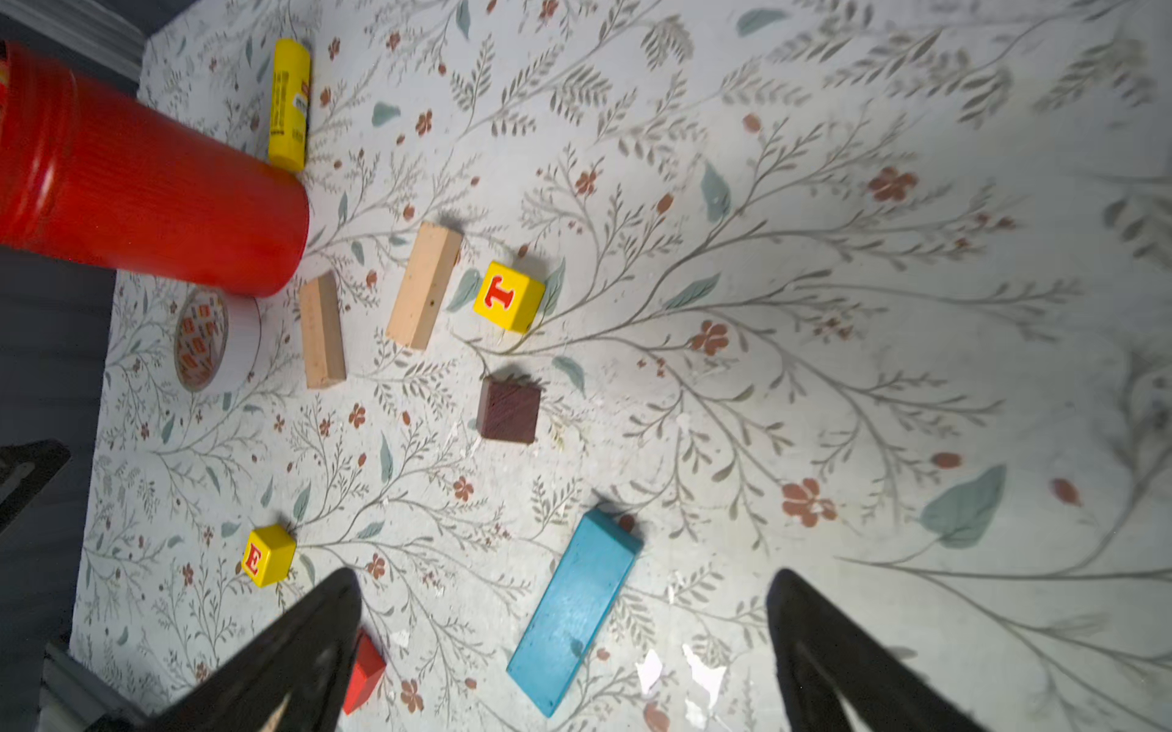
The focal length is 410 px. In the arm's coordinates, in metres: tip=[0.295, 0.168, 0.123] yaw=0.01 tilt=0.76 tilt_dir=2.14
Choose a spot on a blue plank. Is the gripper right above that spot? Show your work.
Blue plank: at (583, 588)
Where the gripper would land: (668, 506)
Gap right in the image ≈ -0.037 m
Gap up in the image ≈ -0.036 m
Image right, in the arm's axes = (cos(yaw), sin(yaw)) = (cos(0.01), sin(0.01)) = (1.000, 0.010)
Image up, in the arm's axes = (-sin(yaw), cos(yaw)) = (-0.010, 1.000)
Move = gap right × image right + gap up × image up = -0.037 × (1.000, 0.010) + (-0.036) × (-0.010, 1.000) = (-0.037, -0.036) m
Goal = tip + move = (0.295, 0.168) + (-0.037, -0.036) = (0.258, 0.132) m
Length of the move = √((-0.037)² + (-0.036)²) = 0.052 m
Lined up (within 0.02 m)? 0.052 ≥ 0.02, so no
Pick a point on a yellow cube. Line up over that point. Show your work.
Yellow cube: at (510, 296)
Where the gripper would land: (668, 506)
Gap right in the image ≈ -0.075 m
Gap up in the image ≈ 0.101 m
Image right, in the arm's axes = (cos(yaw), sin(yaw)) = (cos(0.01), sin(0.01)) = (1.000, 0.010)
Image up, in the arm's axes = (-sin(yaw), cos(yaw)) = (-0.010, 1.000)
Move = gap right × image right + gap up × image up = -0.075 × (1.000, 0.010) + 0.101 × (-0.010, 1.000) = (-0.076, 0.100) m
Goal = tip + move = (0.295, 0.168) + (-0.076, 0.100) = (0.219, 0.268) m
Length of the move = √((-0.076)² + 0.100²) = 0.126 m
Lined up before the move (within 0.02 m)? 0.126 ≥ 0.02, so no
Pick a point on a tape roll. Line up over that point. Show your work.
Tape roll: at (234, 324)
Where the gripper would land: (668, 506)
Gap right in the image ≈ -0.348 m
Gap up in the image ≈ 0.116 m
Image right, in the arm's axes = (cos(yaw), sin(yaw)) = (cos(0.01), sin(0.01)) = (1.000, 0.010)
Image up, in the arm's axes = (-sin(yaw), cos(yaw)) = (-0.010, 1.000)
Move = gap right × image right + gap up × image up = -0.348 × (1.000, 0.010) + 0.116 × (-0.010, 1.000) = (-0.349, 0.113) m
Goal = tip + move = (0.295, 0.168) + (-0.349, 0.113) = (-0.054, 0.281) m
Length of the move = √((-0.349)² + 0.113²) = 0.367 m
Lined up before the move (within 0.02 m)? 0.367 ≥ 0.02, so no
